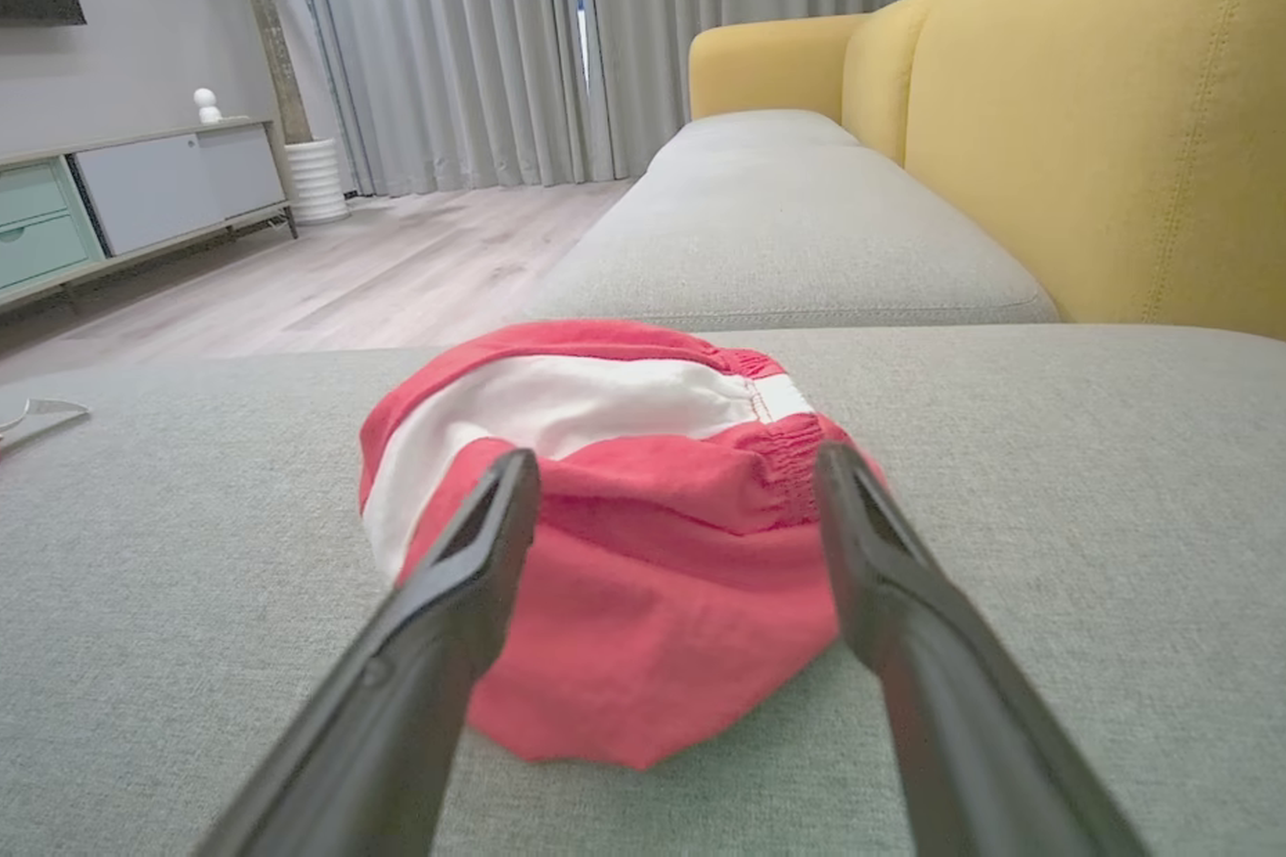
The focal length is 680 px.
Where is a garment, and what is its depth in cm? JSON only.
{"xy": [674, 616], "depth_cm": 17.6}
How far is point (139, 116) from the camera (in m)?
2.56
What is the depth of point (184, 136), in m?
2.36
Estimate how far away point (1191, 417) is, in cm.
33.5
